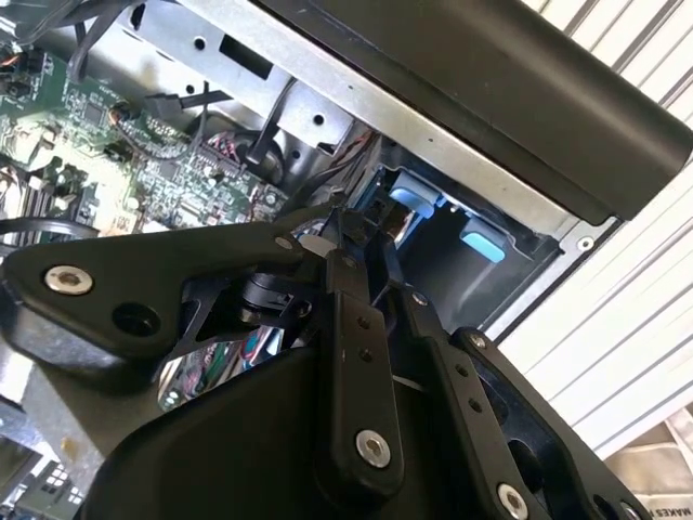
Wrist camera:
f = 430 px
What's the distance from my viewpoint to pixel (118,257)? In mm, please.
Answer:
77 mm
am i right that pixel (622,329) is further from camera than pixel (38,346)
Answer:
Yes
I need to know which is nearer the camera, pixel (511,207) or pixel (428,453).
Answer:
Pixel (428,453)
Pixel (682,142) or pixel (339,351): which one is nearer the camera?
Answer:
Pixel (339,351)
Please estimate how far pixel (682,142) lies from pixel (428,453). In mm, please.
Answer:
118 mm
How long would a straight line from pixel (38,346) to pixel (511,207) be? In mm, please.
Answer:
125 mm
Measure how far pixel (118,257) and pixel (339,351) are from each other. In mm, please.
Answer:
44 mm
